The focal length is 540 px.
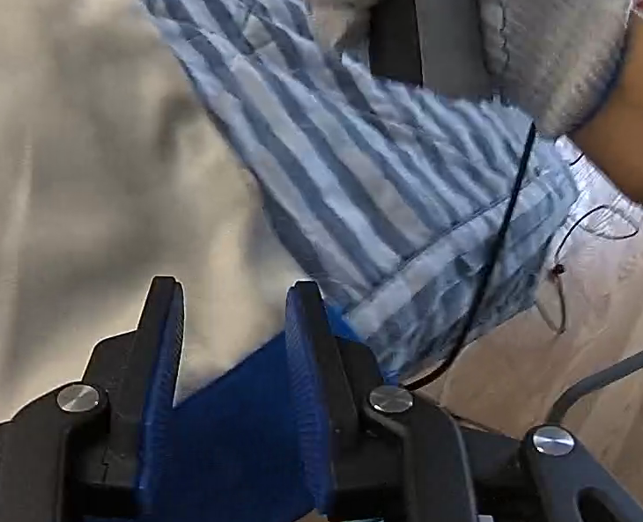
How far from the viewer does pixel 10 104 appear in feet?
0.505

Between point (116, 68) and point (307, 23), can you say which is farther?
point (307, 23)

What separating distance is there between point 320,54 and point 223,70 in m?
0.064

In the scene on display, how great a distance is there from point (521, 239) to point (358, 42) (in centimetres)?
20.9

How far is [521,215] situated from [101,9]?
260 millimetres

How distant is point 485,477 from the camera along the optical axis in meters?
0.078

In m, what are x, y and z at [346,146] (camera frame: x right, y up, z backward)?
(0.012, 0.054, -0.256)

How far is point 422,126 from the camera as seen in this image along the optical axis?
0.967ft

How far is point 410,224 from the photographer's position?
258 millimetres

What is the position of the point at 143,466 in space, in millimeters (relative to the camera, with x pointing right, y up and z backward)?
(-24, -30, -71)

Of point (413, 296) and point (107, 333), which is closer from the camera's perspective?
point (107, 333)

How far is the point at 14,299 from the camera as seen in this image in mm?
142

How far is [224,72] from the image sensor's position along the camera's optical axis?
236mm

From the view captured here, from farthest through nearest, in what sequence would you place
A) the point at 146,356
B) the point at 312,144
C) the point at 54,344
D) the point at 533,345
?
the point at 533,345, the point at 312,144, the point at 54,344, the point at 146,356

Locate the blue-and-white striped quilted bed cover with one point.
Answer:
[318, 96]

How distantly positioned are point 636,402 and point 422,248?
1027 millimetres

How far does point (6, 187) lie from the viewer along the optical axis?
5.82 inches

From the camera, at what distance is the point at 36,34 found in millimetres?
162
